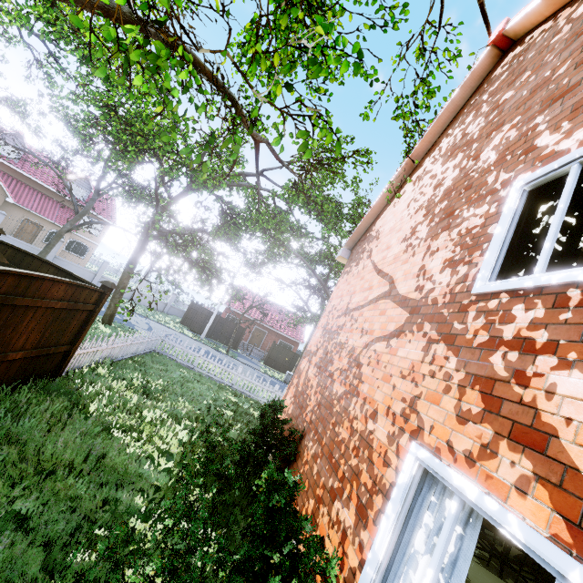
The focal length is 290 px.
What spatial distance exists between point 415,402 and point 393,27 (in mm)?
6871

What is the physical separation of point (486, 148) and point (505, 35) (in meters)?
2.79

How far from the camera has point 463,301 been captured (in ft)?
10.3

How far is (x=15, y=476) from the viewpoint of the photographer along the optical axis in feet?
12.2

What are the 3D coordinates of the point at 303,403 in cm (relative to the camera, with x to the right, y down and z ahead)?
(28, 258, 673)

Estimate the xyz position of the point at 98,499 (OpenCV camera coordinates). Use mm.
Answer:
(-2644, 2856, 4000)

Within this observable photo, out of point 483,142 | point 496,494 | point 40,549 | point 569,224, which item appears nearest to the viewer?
point 496,494

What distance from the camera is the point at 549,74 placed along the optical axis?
3.68 metres

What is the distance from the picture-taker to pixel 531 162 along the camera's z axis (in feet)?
10.5

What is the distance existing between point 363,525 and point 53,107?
27.6 m

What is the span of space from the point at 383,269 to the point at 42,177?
123ft

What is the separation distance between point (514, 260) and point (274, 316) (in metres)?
34.5

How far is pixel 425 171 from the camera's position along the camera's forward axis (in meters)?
6.46

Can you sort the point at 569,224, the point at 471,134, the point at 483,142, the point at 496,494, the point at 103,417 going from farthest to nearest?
the point at 103,417, the point at 471,134, the point at 483,142, the point at 569,224, the point at 496,494

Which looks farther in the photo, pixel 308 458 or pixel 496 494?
pixel 308 458

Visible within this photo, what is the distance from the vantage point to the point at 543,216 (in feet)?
9.48

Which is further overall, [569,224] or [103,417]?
[103,417]

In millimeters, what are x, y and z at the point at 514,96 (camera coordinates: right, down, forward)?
(3277, -2875, 4289)

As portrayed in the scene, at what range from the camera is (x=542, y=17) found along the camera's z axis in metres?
4.50

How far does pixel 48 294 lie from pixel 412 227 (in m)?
6.81

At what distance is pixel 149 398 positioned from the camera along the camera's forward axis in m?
7.97

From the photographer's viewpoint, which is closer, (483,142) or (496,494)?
(496,494)

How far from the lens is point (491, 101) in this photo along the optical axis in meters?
4.96
